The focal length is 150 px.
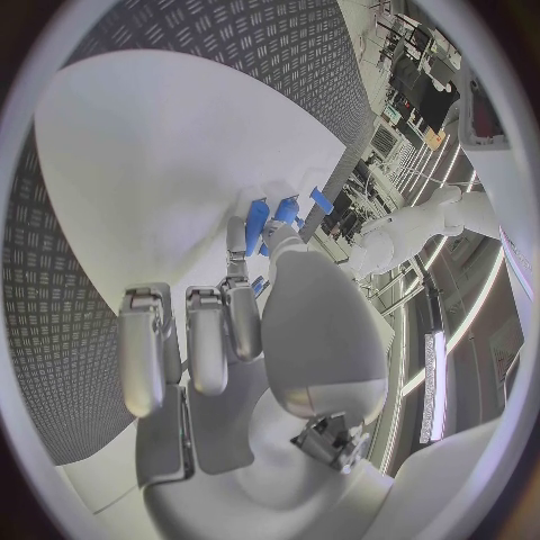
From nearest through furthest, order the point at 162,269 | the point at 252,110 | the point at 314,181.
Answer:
the point at 252,110, the point at 162,269, the point at 314,181

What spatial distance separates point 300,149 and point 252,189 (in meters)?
0.071

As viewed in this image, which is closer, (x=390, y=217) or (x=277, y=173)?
(x=277, y=173)

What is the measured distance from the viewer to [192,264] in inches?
4.89

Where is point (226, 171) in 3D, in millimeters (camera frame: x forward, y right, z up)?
(92, -26, 53)

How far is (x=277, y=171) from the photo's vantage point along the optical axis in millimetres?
136

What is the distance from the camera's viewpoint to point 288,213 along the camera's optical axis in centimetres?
14.6

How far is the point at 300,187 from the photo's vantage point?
20.5 centimetres

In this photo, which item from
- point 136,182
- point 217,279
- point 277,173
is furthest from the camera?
point 217,279

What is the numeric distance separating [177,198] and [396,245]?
431mm

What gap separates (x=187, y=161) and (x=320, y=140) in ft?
0.551

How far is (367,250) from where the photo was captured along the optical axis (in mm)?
320

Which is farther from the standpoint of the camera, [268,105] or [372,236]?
[372,236]

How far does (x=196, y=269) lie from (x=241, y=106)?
0.111 m

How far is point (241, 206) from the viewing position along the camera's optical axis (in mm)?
120

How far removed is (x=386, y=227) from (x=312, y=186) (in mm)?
243

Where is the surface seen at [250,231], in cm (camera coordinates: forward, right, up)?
(12.6, -1.2, 2.6)

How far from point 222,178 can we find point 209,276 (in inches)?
3.67

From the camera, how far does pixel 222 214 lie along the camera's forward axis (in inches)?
4.56

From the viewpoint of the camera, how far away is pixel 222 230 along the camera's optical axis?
0.128 m

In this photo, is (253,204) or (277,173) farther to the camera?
(277,173)

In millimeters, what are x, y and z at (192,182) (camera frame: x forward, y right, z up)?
(77, -42, 41)

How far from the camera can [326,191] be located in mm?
373
